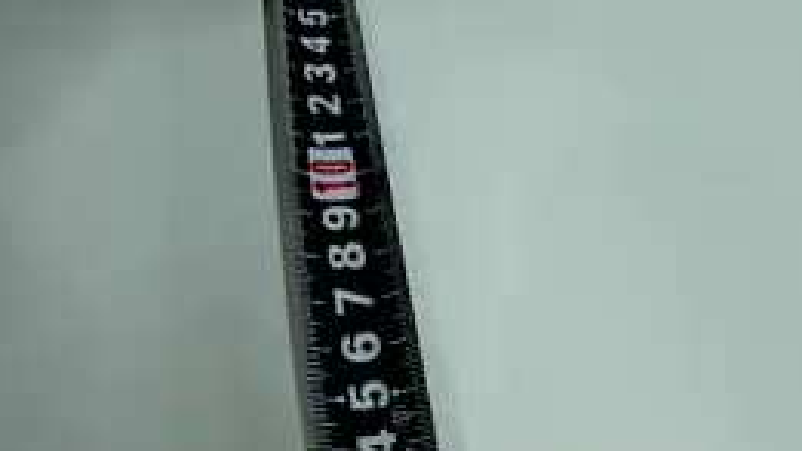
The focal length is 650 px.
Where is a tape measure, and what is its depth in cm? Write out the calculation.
Pixel: (367, 412)
Edges: (289, 276), (401, 257)
Size in the image = sqrt((401 - 289)^2 + (276 - 257)^2) = 114 px
Physical size ≈ 2.2 cm
Depth = focal length * physical size / size in the image = 650 * 2.2 / 114 = 12.5 cm
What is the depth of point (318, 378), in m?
0.12
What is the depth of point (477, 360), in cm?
14.3
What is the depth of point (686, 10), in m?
0.17
